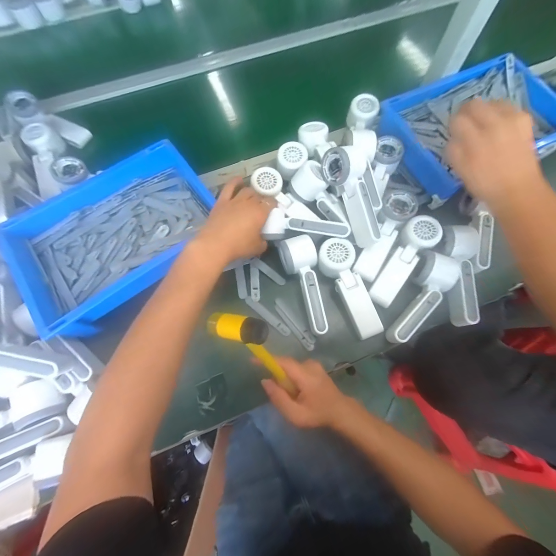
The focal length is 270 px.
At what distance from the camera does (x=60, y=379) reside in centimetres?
37.2

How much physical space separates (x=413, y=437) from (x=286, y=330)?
0.92 metres

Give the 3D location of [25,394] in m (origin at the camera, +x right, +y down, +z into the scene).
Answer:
(-0.354, 0.163, 0.373)

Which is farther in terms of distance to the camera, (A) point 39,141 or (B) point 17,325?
(A) point 39,141

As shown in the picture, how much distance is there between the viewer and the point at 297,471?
0.46 m

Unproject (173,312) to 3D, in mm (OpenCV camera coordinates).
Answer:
(-116, 38, 296)

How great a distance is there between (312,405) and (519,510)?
1.36 meters

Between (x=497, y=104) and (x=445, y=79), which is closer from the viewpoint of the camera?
(x=497, y=104)

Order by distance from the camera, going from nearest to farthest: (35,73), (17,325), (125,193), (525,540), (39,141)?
(525,540), (17,325), (125,193), (39,141), (35,73)

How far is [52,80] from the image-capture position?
0.81m

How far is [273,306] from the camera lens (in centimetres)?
45.0

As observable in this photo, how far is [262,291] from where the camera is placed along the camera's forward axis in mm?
460

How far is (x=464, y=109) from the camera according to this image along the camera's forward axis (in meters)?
0.34

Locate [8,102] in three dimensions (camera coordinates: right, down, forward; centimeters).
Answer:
(-54.5, -35.4, 54.0)

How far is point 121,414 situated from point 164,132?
142.5cm

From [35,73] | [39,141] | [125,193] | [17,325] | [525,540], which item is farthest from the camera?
[35,73]

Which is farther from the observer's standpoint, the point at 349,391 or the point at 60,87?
the point at 349,391

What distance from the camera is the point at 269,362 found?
309 millimetres

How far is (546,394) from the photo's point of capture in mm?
461

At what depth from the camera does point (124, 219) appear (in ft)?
1.48

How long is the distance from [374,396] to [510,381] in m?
0.69

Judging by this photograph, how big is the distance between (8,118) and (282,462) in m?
0.86

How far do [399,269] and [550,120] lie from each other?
427mm
